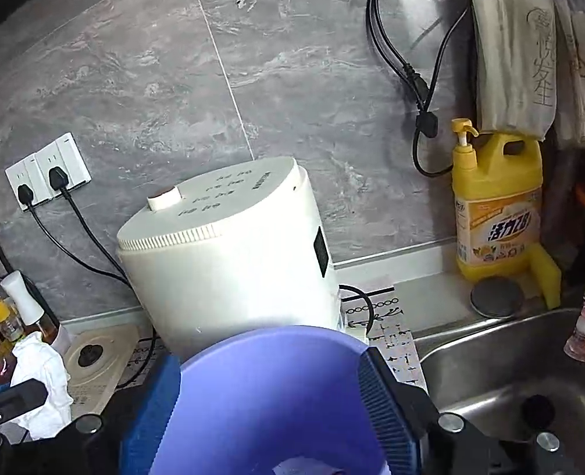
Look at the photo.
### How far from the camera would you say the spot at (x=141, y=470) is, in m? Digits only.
0.070

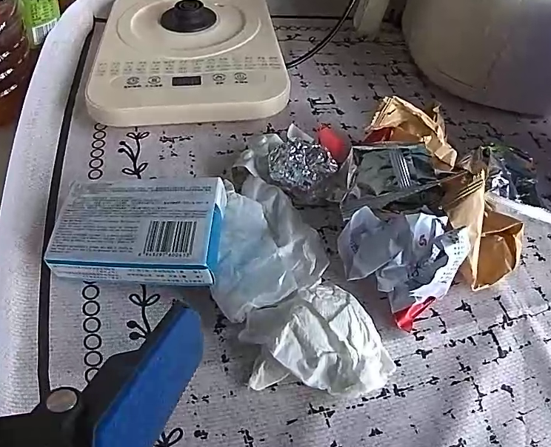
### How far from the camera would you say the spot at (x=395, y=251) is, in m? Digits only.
0.232

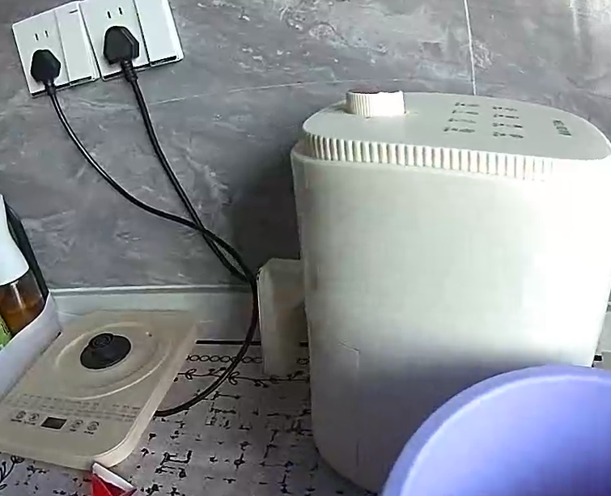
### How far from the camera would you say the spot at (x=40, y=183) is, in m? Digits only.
0.515

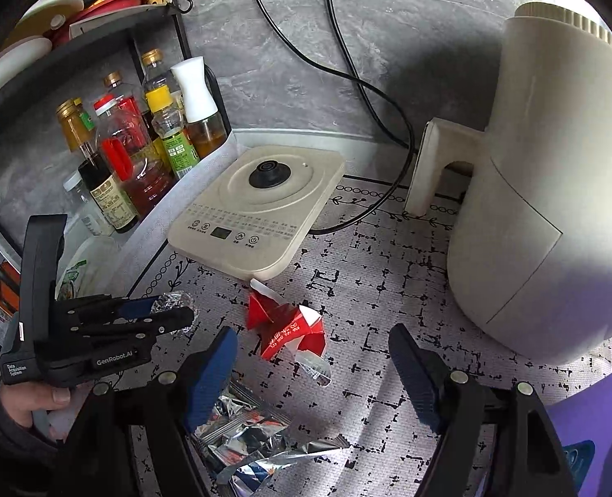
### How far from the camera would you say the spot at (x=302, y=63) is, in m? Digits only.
0.272

